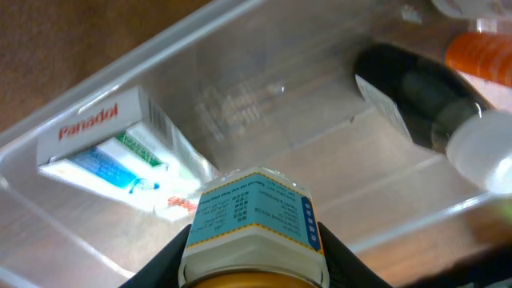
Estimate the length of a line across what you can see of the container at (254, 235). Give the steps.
Physical span ≈ 3.7 cm
Edge pixels: (191, 226), (318, 227)
Apparent span = √((318 - 191)² + (227 - 226)²) = 127 px
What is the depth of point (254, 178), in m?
0.083
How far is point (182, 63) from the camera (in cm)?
17.7
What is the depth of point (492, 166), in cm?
9.7
